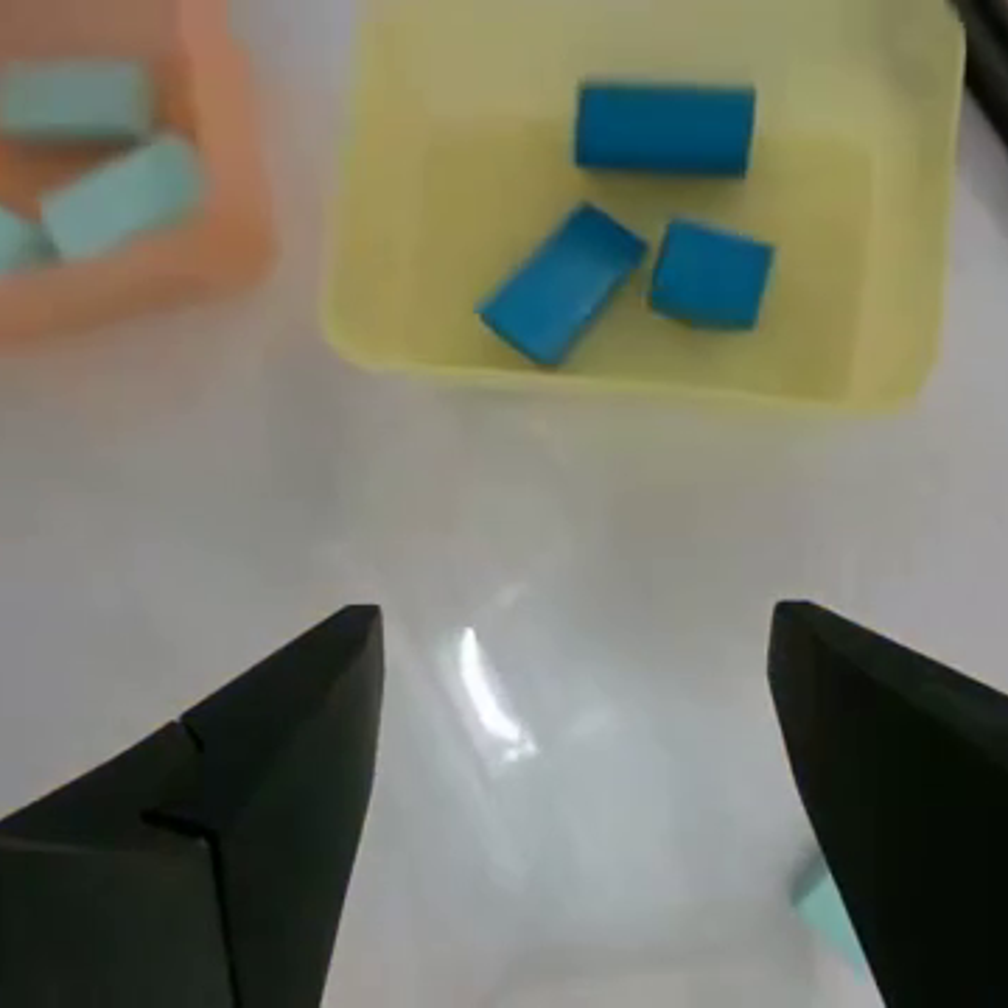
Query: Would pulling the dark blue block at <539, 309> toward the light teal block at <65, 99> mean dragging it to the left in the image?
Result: yes
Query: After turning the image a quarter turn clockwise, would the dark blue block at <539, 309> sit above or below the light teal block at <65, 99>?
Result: below
